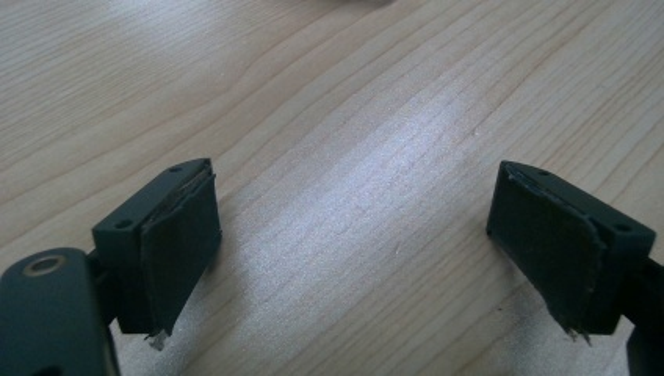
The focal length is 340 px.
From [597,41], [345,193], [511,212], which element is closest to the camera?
[511,212]

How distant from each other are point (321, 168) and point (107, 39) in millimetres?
101

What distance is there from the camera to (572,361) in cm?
8.9

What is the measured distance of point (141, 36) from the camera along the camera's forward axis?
13.3 centimetres

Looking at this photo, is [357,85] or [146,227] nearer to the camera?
[146,227]

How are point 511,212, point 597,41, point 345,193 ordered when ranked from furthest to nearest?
1. point 597,41
2. point 345,193
3. point 511,212

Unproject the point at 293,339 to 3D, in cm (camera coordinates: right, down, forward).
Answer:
(-1.0, 4.0, 9.0)

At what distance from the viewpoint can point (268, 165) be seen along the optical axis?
0.365 feet

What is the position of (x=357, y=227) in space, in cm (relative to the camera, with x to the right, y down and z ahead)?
(0.8, 1.2, 10.3)

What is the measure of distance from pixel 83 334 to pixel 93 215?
0.068 meters

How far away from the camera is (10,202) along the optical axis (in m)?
0.103

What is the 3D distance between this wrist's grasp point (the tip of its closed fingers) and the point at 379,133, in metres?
0.022

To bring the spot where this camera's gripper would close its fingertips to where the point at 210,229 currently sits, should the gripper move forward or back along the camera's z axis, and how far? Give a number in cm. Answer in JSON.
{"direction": "back", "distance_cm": 2.5}

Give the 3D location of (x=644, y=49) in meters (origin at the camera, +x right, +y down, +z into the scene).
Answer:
(0.126, -0.056, 0.137)

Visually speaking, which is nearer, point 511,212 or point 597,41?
point 511,212

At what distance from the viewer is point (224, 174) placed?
0.109 meters

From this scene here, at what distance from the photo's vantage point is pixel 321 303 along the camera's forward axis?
9.4cm

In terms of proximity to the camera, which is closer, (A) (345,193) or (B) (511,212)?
(B) (511,212)

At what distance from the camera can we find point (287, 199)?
0.349 feet

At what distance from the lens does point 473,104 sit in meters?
0.123

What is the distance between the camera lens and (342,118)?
0.119 metres

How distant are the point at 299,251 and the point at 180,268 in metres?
0.036

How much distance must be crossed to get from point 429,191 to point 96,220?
0.103m

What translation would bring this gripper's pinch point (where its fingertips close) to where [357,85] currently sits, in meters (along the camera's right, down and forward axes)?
(0.000, -0.040, 0.014)

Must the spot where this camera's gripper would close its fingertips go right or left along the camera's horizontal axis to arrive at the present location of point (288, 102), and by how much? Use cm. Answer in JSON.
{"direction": "left", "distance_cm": 2.5}

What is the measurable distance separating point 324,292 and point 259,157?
4.8 cm

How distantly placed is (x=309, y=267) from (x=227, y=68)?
81 mm
